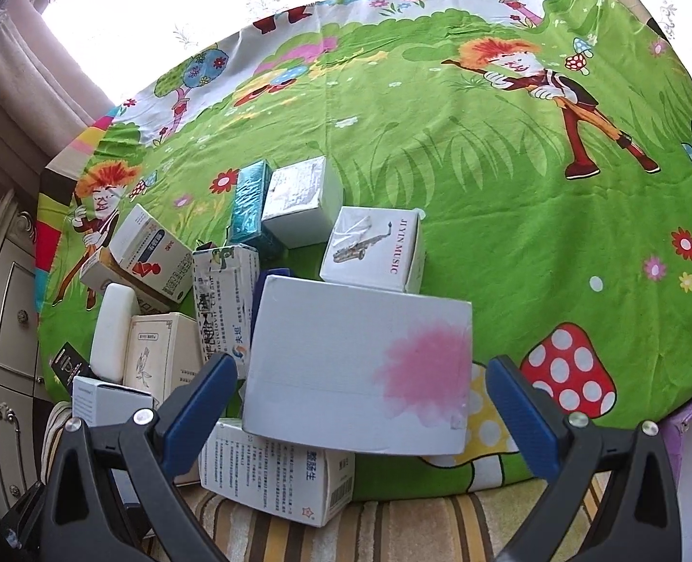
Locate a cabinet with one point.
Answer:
(4, 353)

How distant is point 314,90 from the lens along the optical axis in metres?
0.290

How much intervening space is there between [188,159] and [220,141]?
52 millimetres

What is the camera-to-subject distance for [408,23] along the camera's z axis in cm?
30.5

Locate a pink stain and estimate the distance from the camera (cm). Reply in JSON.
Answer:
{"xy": [427, 366], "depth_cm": 10.9}

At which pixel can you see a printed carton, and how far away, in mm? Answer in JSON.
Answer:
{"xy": [280, 474], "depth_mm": 105}

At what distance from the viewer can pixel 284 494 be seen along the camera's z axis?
0.101 m

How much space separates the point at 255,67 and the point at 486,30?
1.208 ft

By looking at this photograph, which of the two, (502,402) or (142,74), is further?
(142,74)

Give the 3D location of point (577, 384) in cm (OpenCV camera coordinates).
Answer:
(11.9, 5.6, 11.2)

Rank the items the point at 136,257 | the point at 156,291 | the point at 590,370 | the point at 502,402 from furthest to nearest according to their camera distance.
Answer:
1. the point at 156,291
2. the point at 136,257
3. the point at 590,370
4. the point at 502,402

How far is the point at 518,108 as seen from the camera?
0.635 feet

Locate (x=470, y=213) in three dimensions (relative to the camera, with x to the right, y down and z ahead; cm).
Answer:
(7.7, -4.2, 17.0)

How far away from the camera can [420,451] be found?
0.319 feet

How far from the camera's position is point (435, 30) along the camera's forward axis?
28.5cm

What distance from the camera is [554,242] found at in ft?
0.473

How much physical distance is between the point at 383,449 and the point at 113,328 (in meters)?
0.163

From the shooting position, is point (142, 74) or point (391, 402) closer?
point (391, 402)

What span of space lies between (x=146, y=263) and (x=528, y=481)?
0.266 meters

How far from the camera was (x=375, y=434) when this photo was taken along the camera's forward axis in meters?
0.100
